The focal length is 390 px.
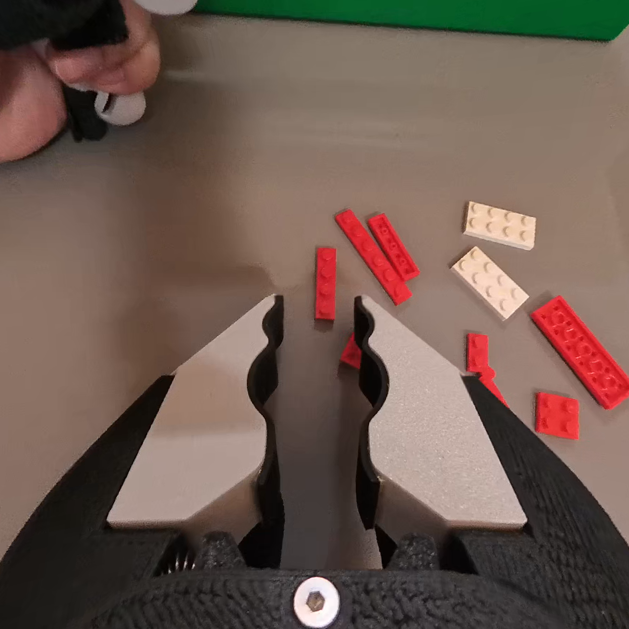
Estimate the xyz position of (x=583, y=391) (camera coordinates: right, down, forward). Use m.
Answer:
(0.113, 0.033, 0.158)

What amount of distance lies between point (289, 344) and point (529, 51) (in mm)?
215

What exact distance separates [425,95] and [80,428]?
220 millimetres

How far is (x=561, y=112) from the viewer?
20.9 centimetres

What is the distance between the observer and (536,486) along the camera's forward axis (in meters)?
0.067

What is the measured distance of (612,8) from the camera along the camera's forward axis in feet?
0.687

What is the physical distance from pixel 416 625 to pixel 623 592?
0.103 ft

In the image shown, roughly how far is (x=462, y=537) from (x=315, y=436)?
0.292 ft

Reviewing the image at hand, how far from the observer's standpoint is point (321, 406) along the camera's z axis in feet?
0.488

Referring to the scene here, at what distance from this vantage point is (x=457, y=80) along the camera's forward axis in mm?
211

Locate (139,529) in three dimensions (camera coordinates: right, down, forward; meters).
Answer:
(-0.028, 0.035, 0.062)

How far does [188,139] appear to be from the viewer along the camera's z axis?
18.5cm

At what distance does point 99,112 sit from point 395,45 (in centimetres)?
15.4

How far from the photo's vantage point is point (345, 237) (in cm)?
17.4

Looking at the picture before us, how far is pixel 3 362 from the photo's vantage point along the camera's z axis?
145 millimetres

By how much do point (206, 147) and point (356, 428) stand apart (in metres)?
0.143

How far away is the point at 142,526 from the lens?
6.2 cm

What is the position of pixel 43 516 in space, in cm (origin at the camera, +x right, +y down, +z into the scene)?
(-4.5, 3.4, 6.3)
